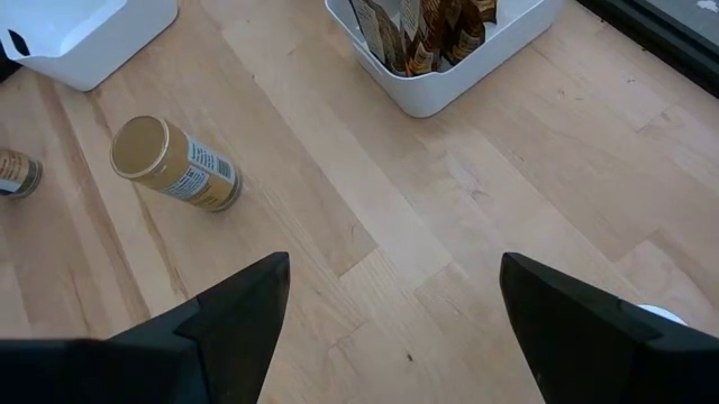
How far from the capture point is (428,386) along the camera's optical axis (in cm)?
29.3

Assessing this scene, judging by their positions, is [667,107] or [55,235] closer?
[667,107]

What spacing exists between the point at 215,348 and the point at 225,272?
1.074 feet

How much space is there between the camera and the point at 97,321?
0.389 meters

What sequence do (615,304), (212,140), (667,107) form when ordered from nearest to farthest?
(615,304) < (667,107) < (212,140)

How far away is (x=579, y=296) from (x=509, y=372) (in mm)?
246

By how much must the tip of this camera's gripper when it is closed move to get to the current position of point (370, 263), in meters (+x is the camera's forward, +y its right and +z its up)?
(0.224, -0.002, -0.035)

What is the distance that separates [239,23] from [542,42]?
35.4 cm

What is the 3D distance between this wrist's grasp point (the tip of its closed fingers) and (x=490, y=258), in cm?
22.4

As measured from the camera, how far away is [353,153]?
14.46 inches

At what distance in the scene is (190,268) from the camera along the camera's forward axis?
378 millimetres

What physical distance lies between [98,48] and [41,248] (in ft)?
0.844

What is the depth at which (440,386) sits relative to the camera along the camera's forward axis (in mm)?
291

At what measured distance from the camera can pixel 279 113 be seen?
0.403 m

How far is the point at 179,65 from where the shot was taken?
464mm

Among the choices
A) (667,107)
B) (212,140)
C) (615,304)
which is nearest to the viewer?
(615,304)

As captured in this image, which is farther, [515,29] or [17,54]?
[17,54]

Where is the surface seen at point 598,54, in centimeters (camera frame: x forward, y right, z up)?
(33.1, 21.8, 13.8)

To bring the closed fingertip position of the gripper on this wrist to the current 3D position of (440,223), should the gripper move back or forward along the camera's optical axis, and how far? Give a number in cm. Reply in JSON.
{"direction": "forward", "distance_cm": 21.7}

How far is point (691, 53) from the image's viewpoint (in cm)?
29.8

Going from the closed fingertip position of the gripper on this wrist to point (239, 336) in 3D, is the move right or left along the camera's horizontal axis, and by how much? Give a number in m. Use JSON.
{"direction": "left", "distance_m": 0.035}

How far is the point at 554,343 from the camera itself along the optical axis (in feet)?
0.263

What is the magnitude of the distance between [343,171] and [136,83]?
324 millimetres

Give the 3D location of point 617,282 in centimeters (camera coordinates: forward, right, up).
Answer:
(27.9, 19.9, -6.1)

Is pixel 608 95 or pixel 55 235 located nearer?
pixel 608 95

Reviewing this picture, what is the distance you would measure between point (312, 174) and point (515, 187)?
0.633ft

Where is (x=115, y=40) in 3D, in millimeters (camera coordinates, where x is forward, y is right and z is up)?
(457, -313, 208)
